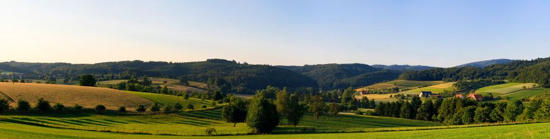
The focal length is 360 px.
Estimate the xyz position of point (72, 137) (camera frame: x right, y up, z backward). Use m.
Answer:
(-22.82, -7.70, -40.19)

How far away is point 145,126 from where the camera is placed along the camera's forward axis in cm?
5985

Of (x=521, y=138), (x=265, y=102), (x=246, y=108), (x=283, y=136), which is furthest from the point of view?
(x=246, y=108)

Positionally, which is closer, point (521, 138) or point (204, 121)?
point (521, 138)

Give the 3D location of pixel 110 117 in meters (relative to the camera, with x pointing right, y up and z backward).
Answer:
(-31.07, -9.03, -67.65)

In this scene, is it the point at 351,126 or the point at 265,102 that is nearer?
the point at 265,102

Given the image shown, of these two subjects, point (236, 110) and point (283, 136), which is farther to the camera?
point (236, 110)

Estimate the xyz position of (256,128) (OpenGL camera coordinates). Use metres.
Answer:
(-2.95, -9.17, -55.90)

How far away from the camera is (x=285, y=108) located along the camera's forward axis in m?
68.4

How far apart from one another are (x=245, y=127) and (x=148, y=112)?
24.4 metres

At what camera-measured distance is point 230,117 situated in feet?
222

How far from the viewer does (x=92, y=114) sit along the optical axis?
69296 mm

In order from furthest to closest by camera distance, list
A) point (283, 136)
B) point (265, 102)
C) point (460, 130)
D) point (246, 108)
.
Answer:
point (246, 108) → point (265, 102) → point (283, 136) → point (460, 130)

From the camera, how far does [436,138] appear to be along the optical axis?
32.9 meters

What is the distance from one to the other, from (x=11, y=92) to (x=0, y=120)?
2840 cm

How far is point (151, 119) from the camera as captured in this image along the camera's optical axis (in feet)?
229

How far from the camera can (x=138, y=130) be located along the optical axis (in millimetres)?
53389

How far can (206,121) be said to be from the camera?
72.0 metres

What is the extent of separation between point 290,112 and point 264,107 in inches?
470

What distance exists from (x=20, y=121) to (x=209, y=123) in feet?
101

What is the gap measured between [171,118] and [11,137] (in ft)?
118

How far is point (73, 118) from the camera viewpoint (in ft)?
206

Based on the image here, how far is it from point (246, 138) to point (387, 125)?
135 feet
